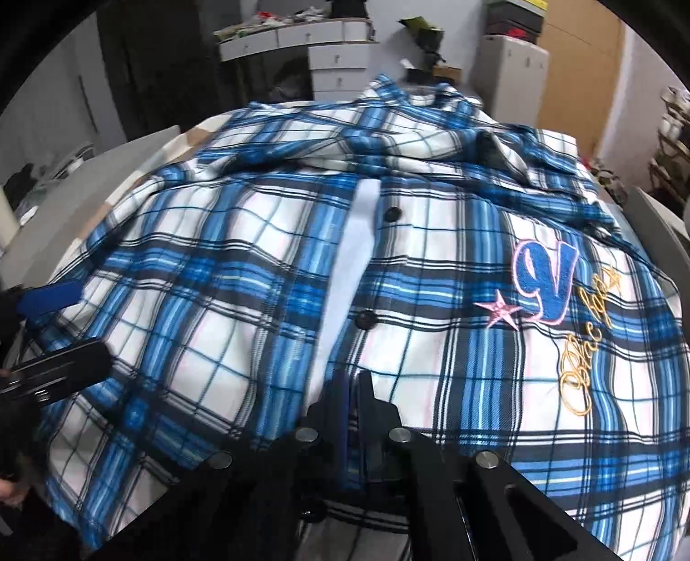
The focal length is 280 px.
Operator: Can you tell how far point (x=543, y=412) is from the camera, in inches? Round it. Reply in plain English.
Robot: Point (x=543, y=412) sits 4in from the camera.
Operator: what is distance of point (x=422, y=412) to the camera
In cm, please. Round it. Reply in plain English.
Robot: From the lens, point (x=422, y=412) is about 10cm away.
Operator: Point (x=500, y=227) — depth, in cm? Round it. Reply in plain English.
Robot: The range from the camera to point (x=500, y=227) is 15cm.
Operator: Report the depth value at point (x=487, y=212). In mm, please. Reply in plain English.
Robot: Relative to the camera, point (x=487, y=212) sits at a depth of 159mm.
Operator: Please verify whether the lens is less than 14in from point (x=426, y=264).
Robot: yes
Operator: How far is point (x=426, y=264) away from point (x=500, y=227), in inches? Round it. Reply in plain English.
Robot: The estimated distance from point (x=500, y=227) to point (x=426, y=264) is 2in.
